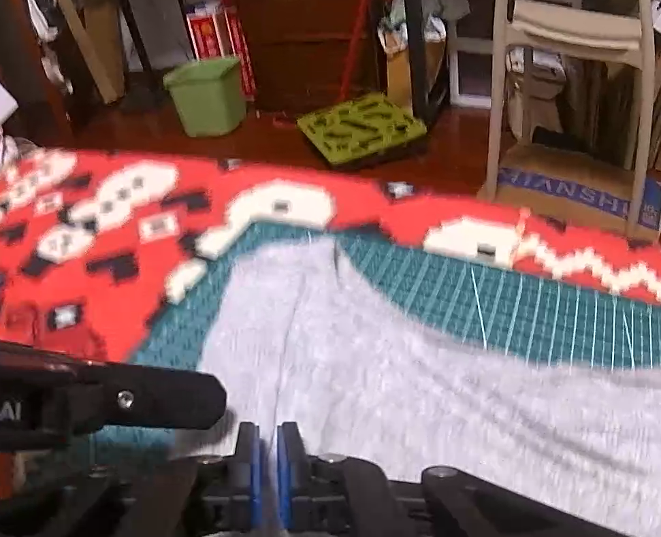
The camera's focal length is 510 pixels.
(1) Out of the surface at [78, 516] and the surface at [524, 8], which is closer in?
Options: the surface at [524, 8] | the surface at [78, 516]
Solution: the surface at [78, 516]
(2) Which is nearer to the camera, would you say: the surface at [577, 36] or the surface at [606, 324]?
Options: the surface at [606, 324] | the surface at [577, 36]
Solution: the surface at [606, 324]
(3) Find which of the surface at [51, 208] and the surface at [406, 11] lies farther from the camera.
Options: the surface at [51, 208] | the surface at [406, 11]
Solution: the surface at [406, 11]
